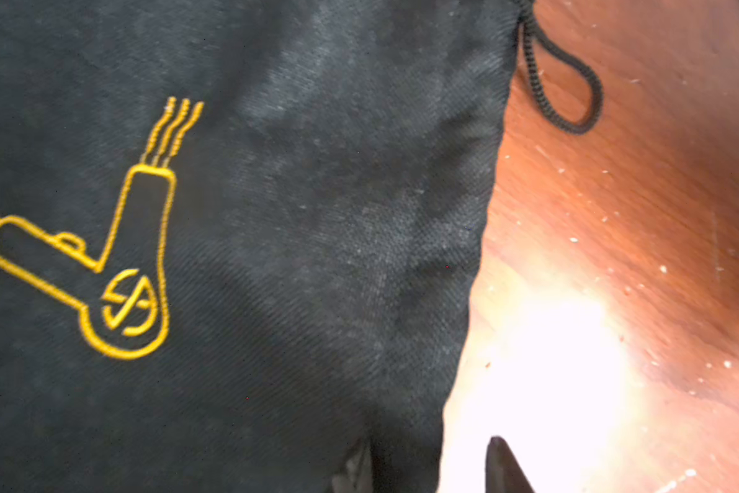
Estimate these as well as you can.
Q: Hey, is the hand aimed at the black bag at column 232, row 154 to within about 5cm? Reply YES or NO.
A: NO
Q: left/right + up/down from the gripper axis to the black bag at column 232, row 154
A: Move 5.3cm left and 5.1cm up.
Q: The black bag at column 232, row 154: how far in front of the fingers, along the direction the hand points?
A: Close to 4.4cm.
